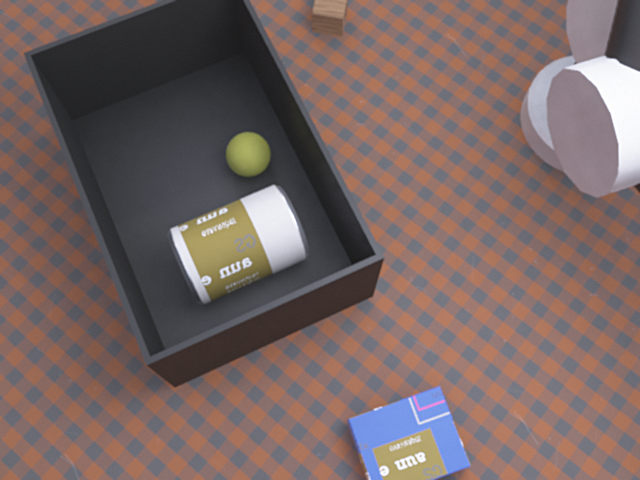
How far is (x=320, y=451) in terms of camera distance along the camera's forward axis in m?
0.647

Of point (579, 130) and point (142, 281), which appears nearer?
point (579, 130)

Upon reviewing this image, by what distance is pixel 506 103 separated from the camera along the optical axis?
2.502 ft

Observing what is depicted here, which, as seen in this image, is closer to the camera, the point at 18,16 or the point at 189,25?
the point at 189,25

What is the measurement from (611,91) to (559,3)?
377 millimetres

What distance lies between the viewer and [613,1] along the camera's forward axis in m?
0.549

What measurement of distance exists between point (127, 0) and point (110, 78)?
134 millimetres

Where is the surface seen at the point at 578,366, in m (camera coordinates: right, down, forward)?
(0.236, 0.116, 0.673)

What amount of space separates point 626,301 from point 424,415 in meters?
0.228

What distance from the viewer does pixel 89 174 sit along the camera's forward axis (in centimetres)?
68.8

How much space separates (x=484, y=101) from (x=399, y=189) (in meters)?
0.135

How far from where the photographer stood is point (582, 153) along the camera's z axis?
0.519 metres

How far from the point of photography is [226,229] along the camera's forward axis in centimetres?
63.3

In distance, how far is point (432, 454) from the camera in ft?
2.035

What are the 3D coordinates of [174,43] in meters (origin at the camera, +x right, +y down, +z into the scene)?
(-0.141, -0.190, 0.712)

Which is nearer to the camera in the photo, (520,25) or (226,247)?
(226,247)

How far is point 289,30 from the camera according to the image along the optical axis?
0.790 metres
